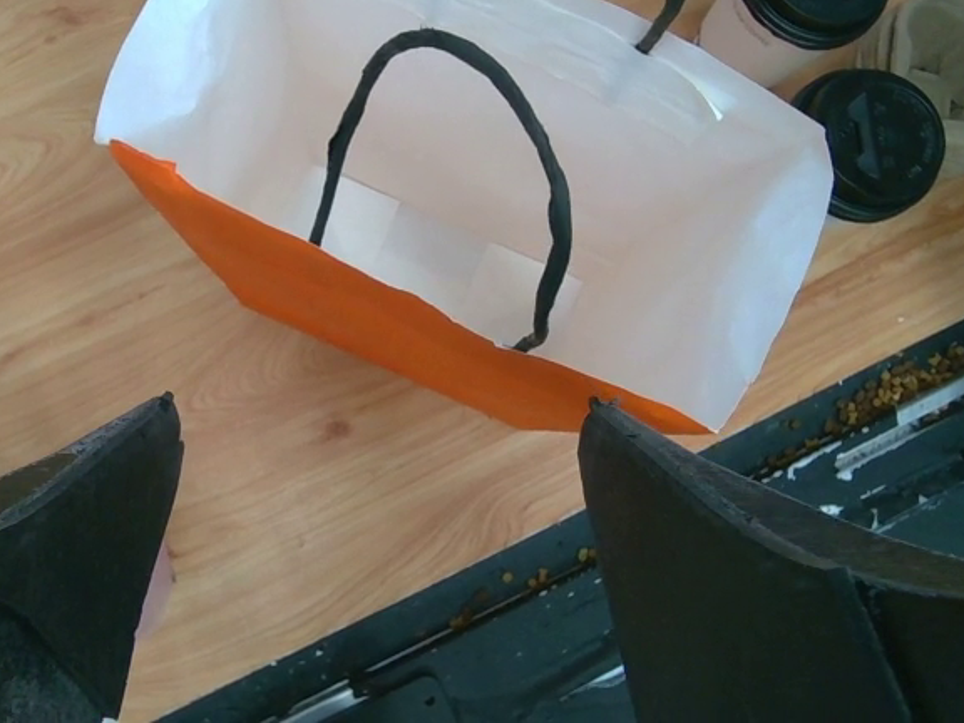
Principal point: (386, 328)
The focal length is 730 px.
Q1. how far away is the handle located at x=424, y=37 from the gripper's fingertips in x, y and z? use cm and camera axes x right, y down, z forward, measuring from the fingertips.
A1. (1.6, -13.2, 13.6)

Q2. Assuming camera axes x right, y down, z forward, what's the position vector of the black lid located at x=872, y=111 with respect to the gripper fingertips, in cm?
A2. (27.2, -13.8, 24.9)

